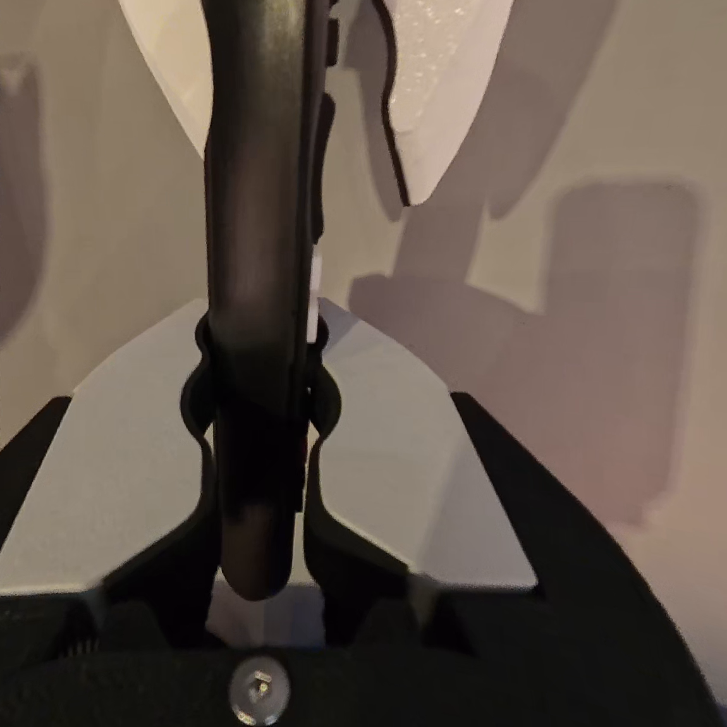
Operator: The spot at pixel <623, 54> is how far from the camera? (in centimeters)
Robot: 22.0cm
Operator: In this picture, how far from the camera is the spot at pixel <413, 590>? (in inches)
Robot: 2.7in
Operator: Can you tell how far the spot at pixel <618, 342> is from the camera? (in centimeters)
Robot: 22.7cm
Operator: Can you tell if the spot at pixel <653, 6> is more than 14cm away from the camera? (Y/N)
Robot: Y
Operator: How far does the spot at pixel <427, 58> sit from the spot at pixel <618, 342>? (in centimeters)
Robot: 16.6cm
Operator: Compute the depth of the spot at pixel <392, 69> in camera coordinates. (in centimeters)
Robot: 9.8cm
